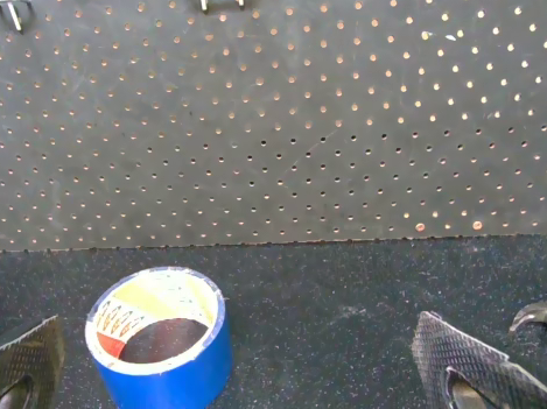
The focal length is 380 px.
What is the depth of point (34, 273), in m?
0.38
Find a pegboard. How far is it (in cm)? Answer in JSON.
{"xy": [328, 113], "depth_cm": 31.6}
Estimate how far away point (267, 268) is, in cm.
34.7
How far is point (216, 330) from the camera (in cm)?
23.1
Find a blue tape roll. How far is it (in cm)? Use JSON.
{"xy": [186, 386], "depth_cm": 21.9}
